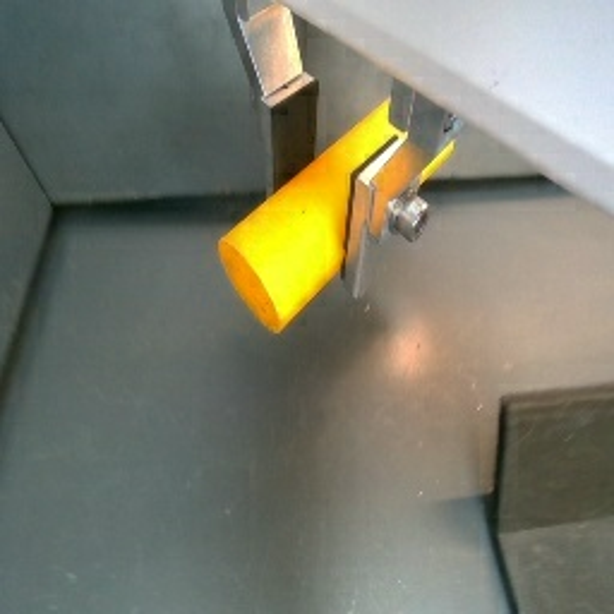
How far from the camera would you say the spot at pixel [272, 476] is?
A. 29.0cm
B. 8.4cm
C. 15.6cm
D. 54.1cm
C
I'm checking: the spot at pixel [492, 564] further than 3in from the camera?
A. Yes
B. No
A
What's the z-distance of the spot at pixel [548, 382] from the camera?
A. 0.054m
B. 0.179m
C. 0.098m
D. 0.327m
B
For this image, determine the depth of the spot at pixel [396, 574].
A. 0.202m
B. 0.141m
B
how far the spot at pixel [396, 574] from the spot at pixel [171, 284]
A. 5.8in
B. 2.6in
A
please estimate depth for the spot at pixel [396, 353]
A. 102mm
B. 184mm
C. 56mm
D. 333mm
B
